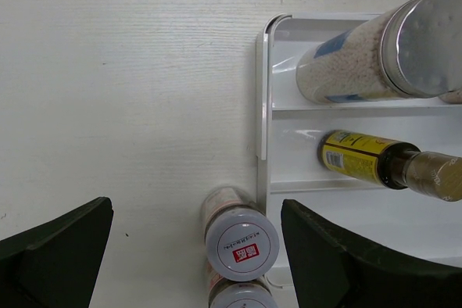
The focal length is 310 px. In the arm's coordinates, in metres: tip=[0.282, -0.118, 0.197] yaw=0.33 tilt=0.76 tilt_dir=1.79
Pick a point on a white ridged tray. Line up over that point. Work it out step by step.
White ridged tray: pixel (416, 224)
Where the gripper would land: (185, 164)
Error right in the image ≈ 0.269 m
Error up in the image ≈ -0.074 m
Image right, in the arm's axes = (cos(yaw), sin(yaw)) = (cos(0.33), sin(0.33)) = (0.946, 0.324)
Image up, in the arm's axes = (-sin(yaw), cos(yaw)) = (-0.324, 0.946)
Move = error right × image right + error up × image up = 0.269 × (0.946, 0.324) + (-0.074) × (-0.324, 0.946) = (0.278, 0.017) m
Target = tip + move = (0.282, -0.118) + (0.278, 0.017) = (0.560, -0.101) m
Distance to move = √(0.278² + 0.017²) = 0.279 m
Lined up to begin with (within 0.02 m)? 0.279 ≥ 0.02, so no
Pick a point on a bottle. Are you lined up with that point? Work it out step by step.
Bottle: pixel (241, 241)
Where the gripper would land: (185, 164)
Error right in the image ≈ 0.044 m
Error up in the image ≈ -0.054 m
Image right, in the arm's axes = (cos(yaw), sin(yaw)) = (cos(0.33), sin(0.33)) = (0.946, 0.324)
Image up, in the arm's axes = (-sin(yaw), cos(yaw)) = (-0.324, 0.946)
Move = error right × image right + error up × image up = 0.044 × (0.946, 0.324) + (-0.054) × (-0.324, 0.946) = (0.059, -0.037) m
Target = tip + move = (0.282, -0.118) + (0.059, -0.037) = (0.341, -0.155) m
Distance to move = √(0.059² + (-0.037)²) = 0.070 m
Lined up (within 0.02 m)? 0.070 ≥ 0.02, so no
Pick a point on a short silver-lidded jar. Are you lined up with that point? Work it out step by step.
Short silver-lidded jar: pixel (403, 54)
Where the gripper would land: (185, 164)
Error right in the image ≈ 0.120 m
Error up in the image ≈ 0.078 m
Image right, in the arm's axes = (cos(yaw), sin(yaw)) = (cos(0.33), sin(0.33)) = (0.946, 0.324)
Image up, in the arm's axes = (-sin(yaw), cos(yaw)) = (-0.324, 0.946)
Move = error right × image right + error up × image up = 0.120 × (0.946, 0.324) + 0.078 × (-0.324, 0.946) = (0.088, 0.113) m
Target = tip + move = (0.282, -0.118) + (0.088, 0.113) = (0.370, -0.005) m
Distance to move = √(0.088² + 0.113²) = 0.143 m
Lined up (within 0.02 m)? 0.143 ≥ 0.02, so no
